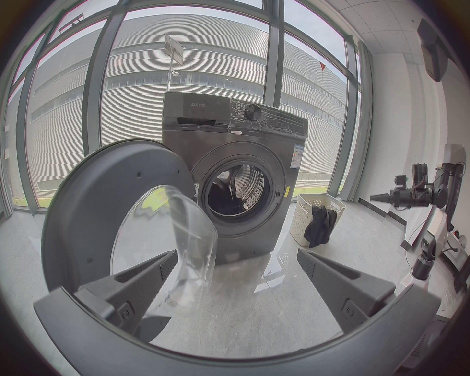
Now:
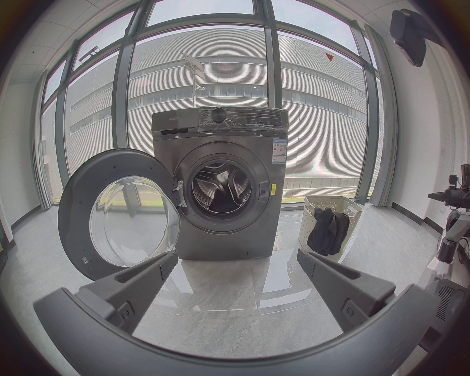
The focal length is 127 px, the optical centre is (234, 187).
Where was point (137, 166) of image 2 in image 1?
[167, 169]
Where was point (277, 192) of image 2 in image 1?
[289, 194]
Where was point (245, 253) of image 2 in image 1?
[252, 252]
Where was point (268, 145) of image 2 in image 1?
[290, 150]
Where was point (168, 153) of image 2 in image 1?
[184, 149]
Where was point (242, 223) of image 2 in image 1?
[255, 224]
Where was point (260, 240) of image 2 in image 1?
[267, 238]
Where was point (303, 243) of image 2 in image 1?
[297, 236]
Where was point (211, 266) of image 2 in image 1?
[219, 270]
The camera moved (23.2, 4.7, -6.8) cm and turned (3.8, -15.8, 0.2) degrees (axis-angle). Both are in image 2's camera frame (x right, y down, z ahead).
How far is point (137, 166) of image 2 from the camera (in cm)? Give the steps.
Same point in image 1: (167, 169)
Lens distortion: too large to triangulate
Depth: about 33.0 cm
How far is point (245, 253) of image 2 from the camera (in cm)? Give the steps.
Same point in image 1: (252, 252)
Lens distortion: too large to triangulate
Depth: about 70.6 cm
